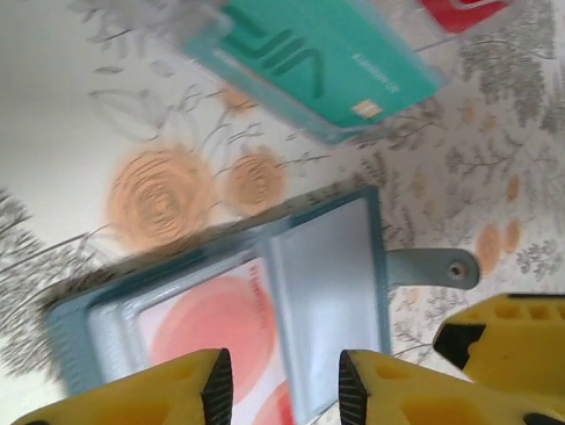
Which one is closer up, the spot at 491,360 or the spot at 86,38?
Answer:
the spot at 86,38
Which object lies further away from the lens, the spot at 464,52 or the spot at 26,185?
Answer:
the spot at 464,52
What distance separates the spot at 564,56 from the camera in inches?
Answer:
15.3 inches
